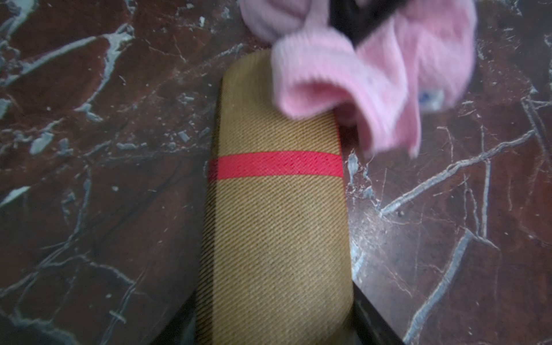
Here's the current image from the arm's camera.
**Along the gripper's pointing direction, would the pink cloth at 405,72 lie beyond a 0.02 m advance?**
Yes

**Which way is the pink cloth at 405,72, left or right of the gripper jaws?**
right

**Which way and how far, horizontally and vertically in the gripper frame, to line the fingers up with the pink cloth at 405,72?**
Right: 0.058 m, up: 0.086 m

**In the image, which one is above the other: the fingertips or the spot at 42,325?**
The fingertips

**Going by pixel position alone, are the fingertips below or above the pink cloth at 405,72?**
Below

